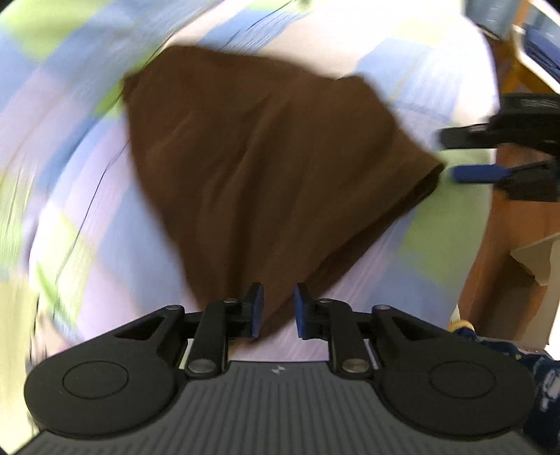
Between the point at (368, 244) and the point at (335, 34), the one more in the foreground is the point at (368, 244).
Along the camera's viewing axis, the point at (326, 65) is 27.6 cm out.
The point at (348, 120) appears at a camera distance of 23.3 cm.
In camera coordinates, the point at (436, 60) has a depth of 25.7 cm.
The point at (223, 35) lies at roughly 33.3 cm from the camera.
The distance of the point at (335, 34) from the point at (223, 35) is about 18.1 cm.
The point at (110, 162) and the point at (436, 60) sit about 47.1 cm from each other.
